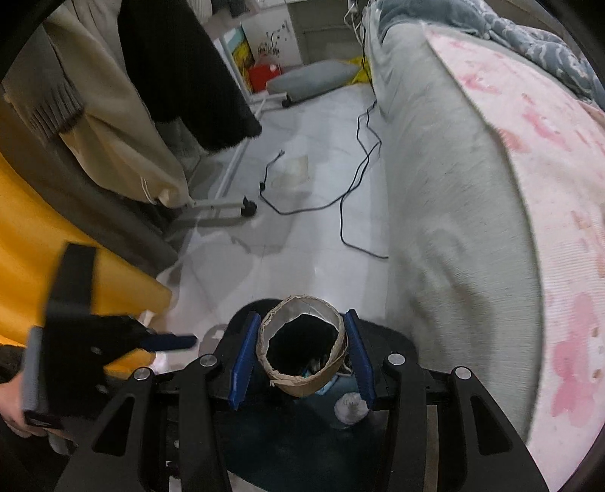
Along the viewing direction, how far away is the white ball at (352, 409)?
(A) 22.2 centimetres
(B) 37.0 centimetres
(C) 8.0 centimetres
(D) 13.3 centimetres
B

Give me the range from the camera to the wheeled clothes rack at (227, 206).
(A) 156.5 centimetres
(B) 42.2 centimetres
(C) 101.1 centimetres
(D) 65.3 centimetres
D

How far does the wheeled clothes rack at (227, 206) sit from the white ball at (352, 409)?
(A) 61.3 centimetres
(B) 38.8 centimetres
A

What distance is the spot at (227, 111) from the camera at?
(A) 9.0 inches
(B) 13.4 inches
B

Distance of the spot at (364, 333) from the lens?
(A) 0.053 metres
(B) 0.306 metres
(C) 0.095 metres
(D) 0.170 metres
C

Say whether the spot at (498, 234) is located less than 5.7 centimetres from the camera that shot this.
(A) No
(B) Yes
A

